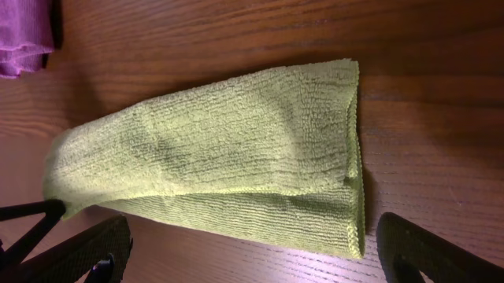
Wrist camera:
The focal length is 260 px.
[request] Report fingertip-to-green cloth at (226, 158) range. In inches, please. Return JSON.
[reply] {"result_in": 3.0}
[request] Report fingertip-to-magenta cloth at (25, 22) range. In inches, please. Return JSON.
[reply] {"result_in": 14.3}
